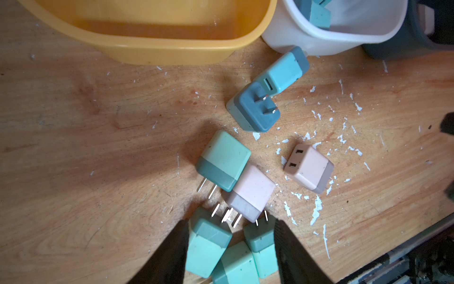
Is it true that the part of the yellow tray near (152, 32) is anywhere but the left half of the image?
no
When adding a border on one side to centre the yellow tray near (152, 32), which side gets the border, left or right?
left
